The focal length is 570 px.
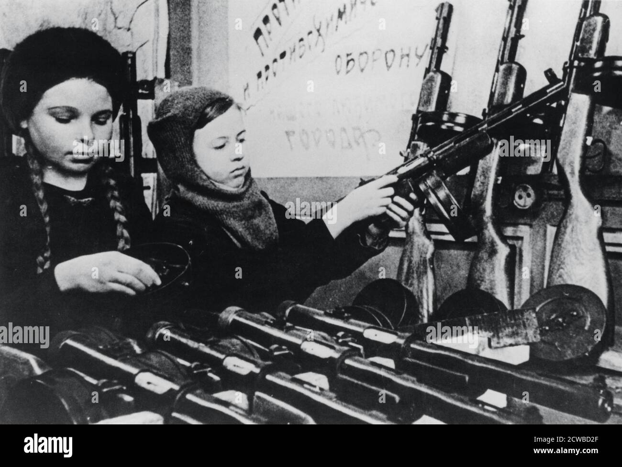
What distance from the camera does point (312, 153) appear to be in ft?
6.90

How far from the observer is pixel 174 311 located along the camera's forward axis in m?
2.07

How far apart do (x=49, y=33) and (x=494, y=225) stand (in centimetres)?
169

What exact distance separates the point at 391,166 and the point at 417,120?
0.18 m

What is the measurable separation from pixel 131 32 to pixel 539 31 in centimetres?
147

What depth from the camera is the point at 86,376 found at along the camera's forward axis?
5.65ft

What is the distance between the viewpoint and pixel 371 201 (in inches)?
79.4

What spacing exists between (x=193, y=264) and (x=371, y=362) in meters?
0.77

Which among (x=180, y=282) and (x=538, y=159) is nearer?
(x=538, y=159)

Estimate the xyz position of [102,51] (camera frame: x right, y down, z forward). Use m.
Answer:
(-0.77, -0.67, 2.08)

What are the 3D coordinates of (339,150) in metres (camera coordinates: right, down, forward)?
(0.10, -0.30, 2.06)

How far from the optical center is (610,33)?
166cm

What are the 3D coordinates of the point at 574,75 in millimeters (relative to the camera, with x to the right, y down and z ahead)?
(787, -473, 1690)

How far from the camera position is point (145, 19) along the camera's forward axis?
7.21 feet

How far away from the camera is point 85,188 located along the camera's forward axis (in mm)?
2051

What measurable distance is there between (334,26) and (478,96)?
584 mm

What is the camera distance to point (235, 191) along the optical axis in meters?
2.12

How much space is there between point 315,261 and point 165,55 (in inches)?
39.4

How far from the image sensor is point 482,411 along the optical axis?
148cm

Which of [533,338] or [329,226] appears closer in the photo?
[533,338]

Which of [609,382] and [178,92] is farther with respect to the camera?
[178,92]
